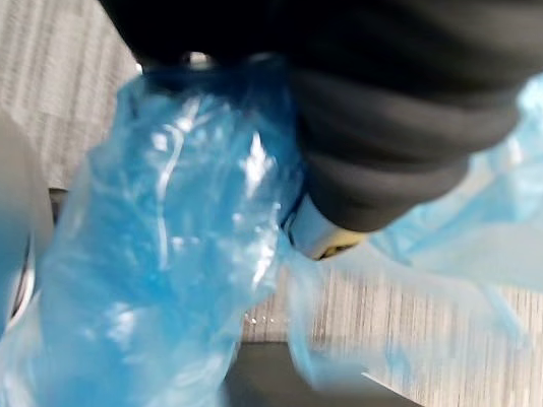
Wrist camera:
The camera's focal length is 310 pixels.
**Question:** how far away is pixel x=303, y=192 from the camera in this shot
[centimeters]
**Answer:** From where the picture was taken, pixel x=303, y=192 is about 9.3 cm away.

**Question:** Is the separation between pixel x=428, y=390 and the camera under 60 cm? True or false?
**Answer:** false

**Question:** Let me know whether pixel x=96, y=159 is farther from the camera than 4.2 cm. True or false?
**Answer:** true

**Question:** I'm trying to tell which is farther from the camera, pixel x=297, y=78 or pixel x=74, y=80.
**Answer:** Seen from the camera, of pixel x=297, y=78 and pixel x=74, y=80 the further one is pixel x=74, y=80.

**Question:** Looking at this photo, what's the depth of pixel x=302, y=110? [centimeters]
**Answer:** The depth at pixel x=302, y=110 is 6.8 cm.

